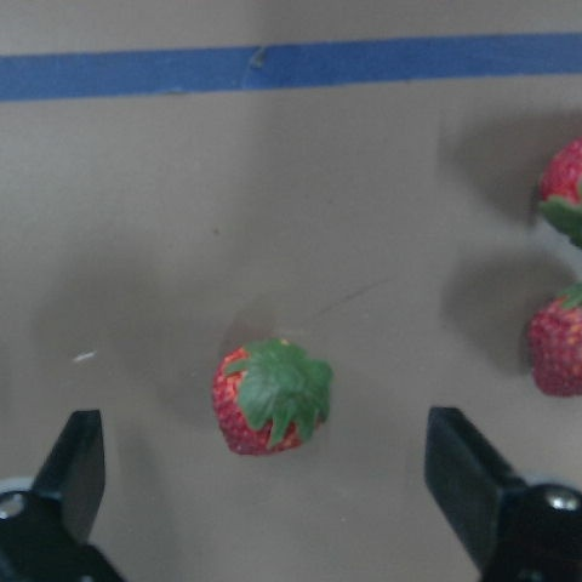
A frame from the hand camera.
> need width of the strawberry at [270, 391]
Approximately 3.0 centimeters
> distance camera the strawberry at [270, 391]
Approximately 14.0 centimeters
